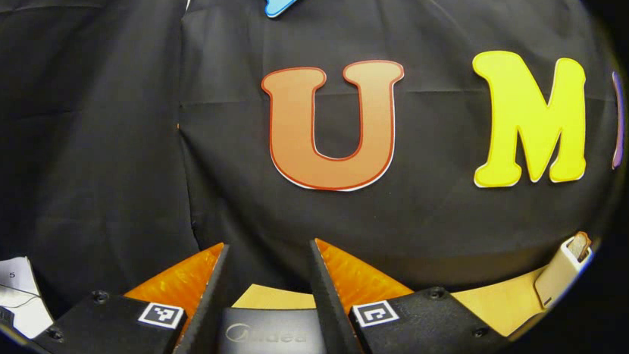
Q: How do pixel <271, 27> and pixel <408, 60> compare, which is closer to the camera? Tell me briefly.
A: The closer one is pixel <408, 60>.
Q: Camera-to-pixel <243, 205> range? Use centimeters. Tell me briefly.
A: Looks like 57.8 cm.
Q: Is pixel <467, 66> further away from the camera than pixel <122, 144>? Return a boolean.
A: false
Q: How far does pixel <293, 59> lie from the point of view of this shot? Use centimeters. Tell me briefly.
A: That's 48.7 cm.
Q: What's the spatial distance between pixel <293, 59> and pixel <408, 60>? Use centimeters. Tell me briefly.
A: That's roughly 25.9 cm.
